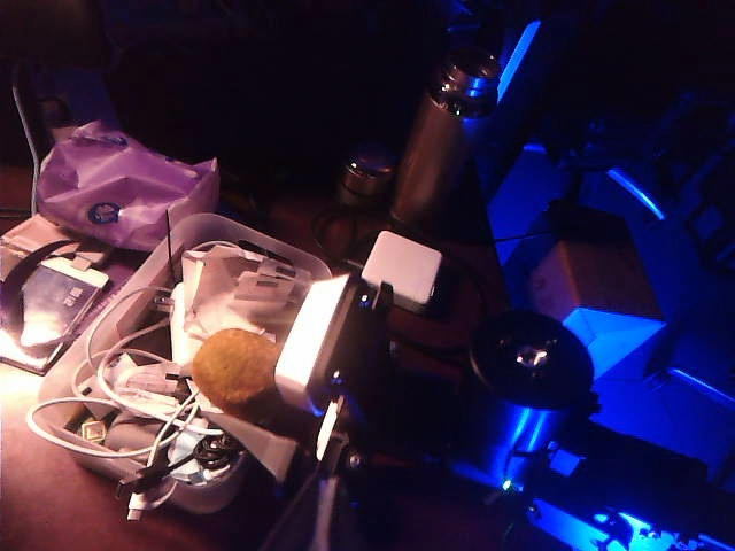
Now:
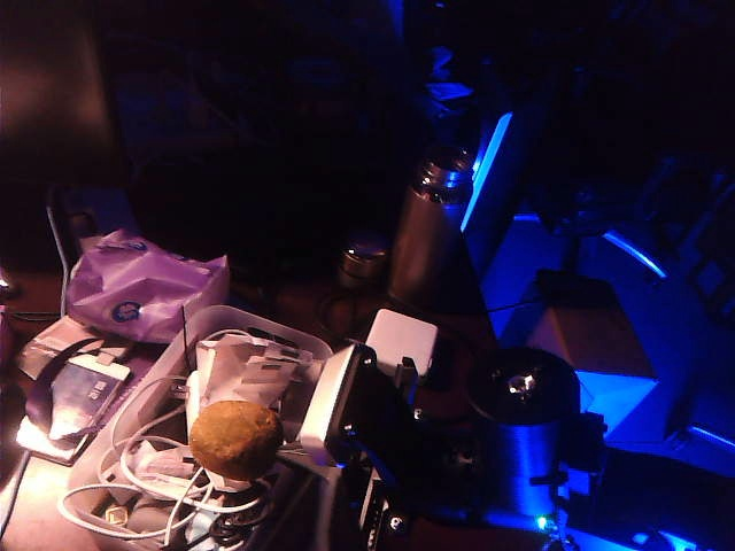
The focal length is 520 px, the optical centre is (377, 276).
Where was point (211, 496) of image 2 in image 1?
[197, 416]
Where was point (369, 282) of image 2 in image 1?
[371, 201]
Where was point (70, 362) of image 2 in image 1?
[43, 264]
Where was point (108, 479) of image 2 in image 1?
[83, 392]
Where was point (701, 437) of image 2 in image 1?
[682, 380]
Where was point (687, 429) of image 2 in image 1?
[668, 371]
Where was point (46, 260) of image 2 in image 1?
[14, 151]
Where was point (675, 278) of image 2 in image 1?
[673, 220]
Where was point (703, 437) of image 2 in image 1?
[685, 380]
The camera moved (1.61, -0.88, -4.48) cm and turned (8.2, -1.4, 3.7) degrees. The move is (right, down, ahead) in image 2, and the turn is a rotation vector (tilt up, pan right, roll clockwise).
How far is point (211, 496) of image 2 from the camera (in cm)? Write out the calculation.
Same point in image 1: (197, 416)
Lens distortion: small
Without the rotation = (197, 416) rotated by (-8.2, 1.4, -3.7) degrees = (214, 510)
Parallax in y = 510 - 496 = 14 px
Pixels from centre = 510 - 276 = 234 px
Depth = (focal length * move down - pixels from centre * move ahead) / parallax = (520 * (-0.88) - 234 * (-4.48)) / 14 = (-457.6 - (-1048.32)) / 14 = 590.72 / 14 = 42.2 cm
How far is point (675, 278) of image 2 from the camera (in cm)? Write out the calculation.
Same point in image 1: (673, 220)
Lens distortion: small
Without the rotation = (673, 220) rotated by (-8.2, 1.4, -3.7) degrees = (686, 275)
Parallax in x = 686 - 675 = 11 px
Pixels from centre = 686 - 377 = 309 px
Depth = (focal length * move right - pixels from centre * move ahead) / parallax = (520 * 1.61 - 309 * (-4.48)) / 11 = (837.2 - (-1384.32)) / 11 = 2221.52 / 11 = 202.0 cm
